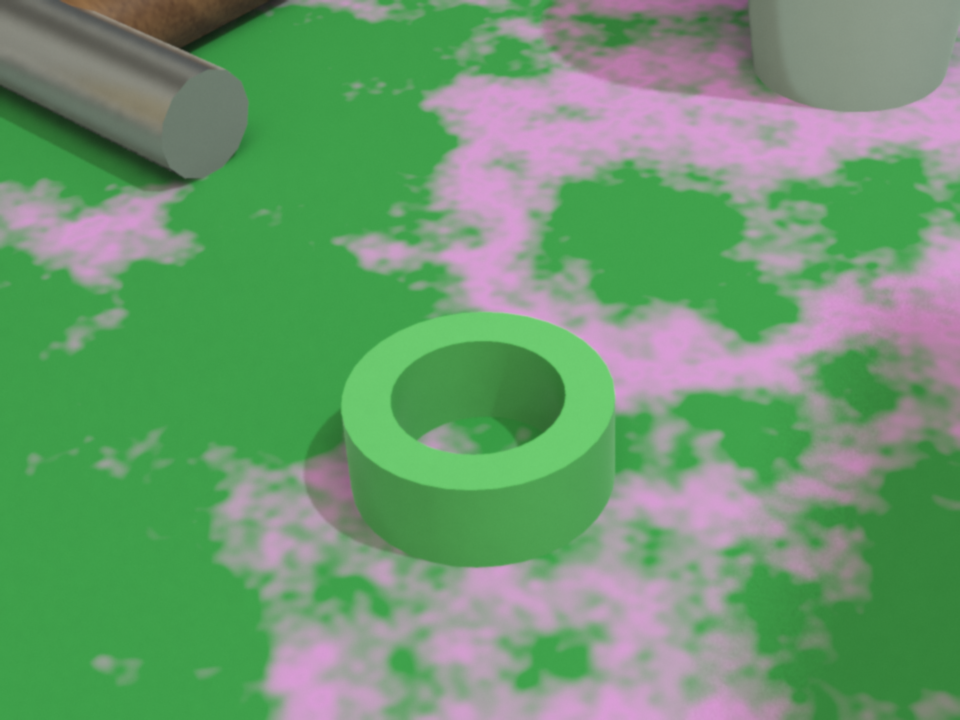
Measure the straight-line distance from the surface at [451, 253] to the surface at [555, 462]. In mm, please.
94 mm
Do you think the surface at [438, 347] or the surface at [857, 34] is closer to the camera?
Looks like the surface at [438, 347].
Depth reading at the surface at [641, 689] in mm?
Roughly 289 mm.
I need to know which of the surface at [707, 279] and the surface at [555, 462] is farther from the camera.
That would be the surface at [707, 279].
